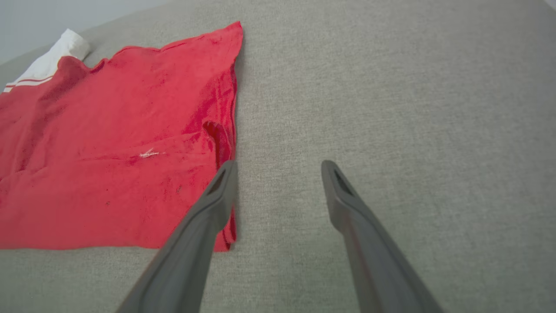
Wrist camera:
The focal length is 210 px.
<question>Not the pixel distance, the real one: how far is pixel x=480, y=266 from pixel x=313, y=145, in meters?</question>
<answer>Around 0.132 meters, point to point.</answer>
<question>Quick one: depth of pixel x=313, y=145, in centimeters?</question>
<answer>Estimated at 17.1 centimeters.</answer>
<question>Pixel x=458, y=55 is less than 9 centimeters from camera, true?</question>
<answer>no</answer>
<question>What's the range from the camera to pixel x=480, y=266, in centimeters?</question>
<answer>I'd estimate 12.4 centimeters.</answer>
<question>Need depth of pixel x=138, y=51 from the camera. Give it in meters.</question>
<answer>Pixel x=138, y=51 sits about 0.267 meters away.</answer>
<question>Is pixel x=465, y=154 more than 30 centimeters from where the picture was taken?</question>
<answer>no</answer>
